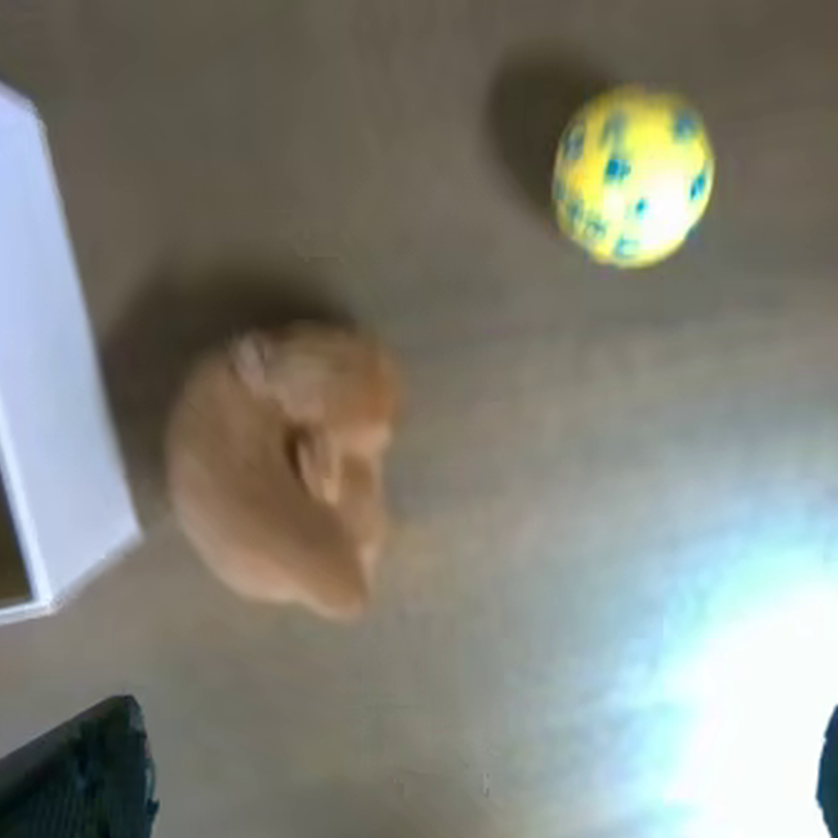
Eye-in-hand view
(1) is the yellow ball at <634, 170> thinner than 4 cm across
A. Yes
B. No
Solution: B
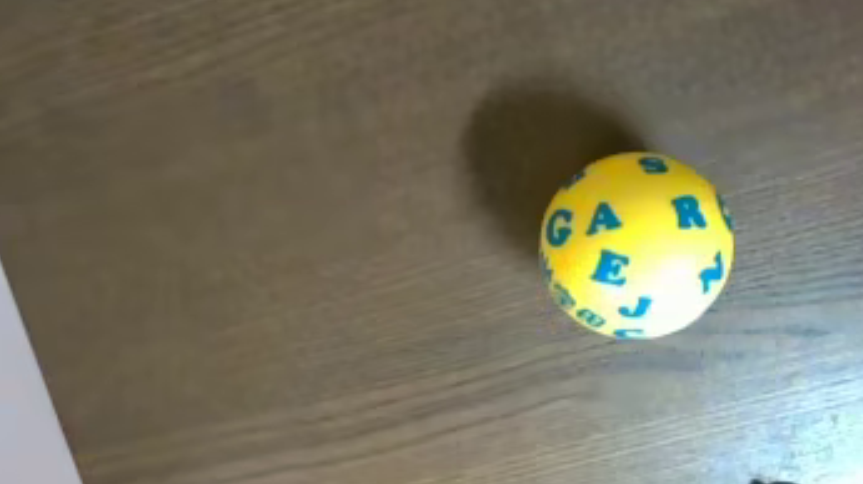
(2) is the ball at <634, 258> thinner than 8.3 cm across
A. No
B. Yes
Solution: B
